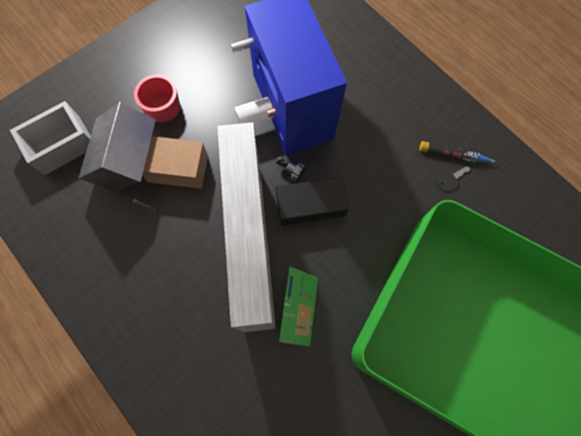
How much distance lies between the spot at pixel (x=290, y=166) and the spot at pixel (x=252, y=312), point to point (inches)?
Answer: 8.9
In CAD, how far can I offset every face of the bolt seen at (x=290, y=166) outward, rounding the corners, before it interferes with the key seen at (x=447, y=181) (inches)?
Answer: 6.9
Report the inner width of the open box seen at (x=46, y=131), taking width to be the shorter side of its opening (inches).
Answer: 1.8
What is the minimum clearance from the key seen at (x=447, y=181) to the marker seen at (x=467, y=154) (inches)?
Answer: 0.3
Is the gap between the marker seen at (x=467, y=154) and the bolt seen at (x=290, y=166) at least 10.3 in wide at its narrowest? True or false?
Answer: False.
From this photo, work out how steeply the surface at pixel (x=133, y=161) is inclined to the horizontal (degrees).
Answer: 46
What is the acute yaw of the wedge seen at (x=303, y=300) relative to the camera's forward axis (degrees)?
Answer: 7
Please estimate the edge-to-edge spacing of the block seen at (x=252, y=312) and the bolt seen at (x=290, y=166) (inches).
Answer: 0.9
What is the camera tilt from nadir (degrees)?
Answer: 17
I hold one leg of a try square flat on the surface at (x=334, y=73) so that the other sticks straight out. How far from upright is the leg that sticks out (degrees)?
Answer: 0
